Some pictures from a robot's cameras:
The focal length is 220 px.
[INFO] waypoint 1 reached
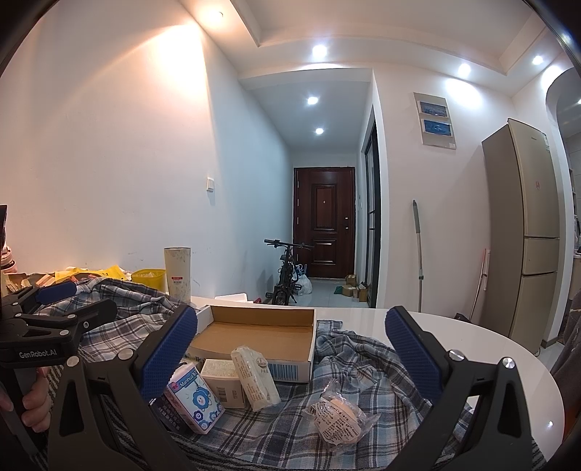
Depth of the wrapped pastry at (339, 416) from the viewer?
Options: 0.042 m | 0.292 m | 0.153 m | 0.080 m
0.153 m
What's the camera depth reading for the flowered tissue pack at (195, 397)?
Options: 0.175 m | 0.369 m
0.175 m
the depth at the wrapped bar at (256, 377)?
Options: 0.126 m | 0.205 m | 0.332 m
0.205 m
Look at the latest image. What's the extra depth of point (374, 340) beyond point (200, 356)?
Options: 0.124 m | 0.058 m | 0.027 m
0.058 m
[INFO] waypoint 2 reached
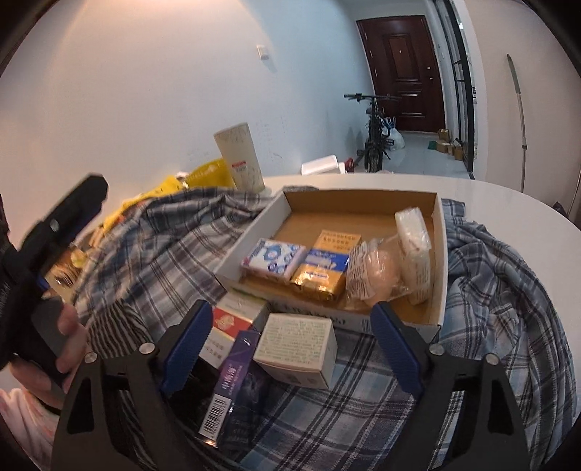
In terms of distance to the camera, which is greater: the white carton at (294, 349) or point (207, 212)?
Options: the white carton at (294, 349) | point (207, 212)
point (207, 212)
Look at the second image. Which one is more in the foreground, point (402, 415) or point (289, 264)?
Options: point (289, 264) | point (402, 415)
point (402, 415)
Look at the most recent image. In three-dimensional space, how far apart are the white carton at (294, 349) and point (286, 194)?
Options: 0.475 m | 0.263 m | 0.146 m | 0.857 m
0.263 m
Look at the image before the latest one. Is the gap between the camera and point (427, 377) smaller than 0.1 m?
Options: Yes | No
Yes
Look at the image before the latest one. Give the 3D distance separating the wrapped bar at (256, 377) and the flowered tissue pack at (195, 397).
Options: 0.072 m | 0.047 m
0.072 m
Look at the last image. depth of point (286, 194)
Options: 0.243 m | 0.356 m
0.356 m
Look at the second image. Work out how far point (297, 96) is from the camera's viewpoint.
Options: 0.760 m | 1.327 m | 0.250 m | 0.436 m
1.327 m
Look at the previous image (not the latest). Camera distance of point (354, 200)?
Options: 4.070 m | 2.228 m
4.070 m
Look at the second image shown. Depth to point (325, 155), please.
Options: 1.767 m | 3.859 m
1.767 m
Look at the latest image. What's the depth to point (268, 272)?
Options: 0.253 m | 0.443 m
0.253 m
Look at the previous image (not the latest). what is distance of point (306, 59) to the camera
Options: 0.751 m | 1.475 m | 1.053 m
1.475 m
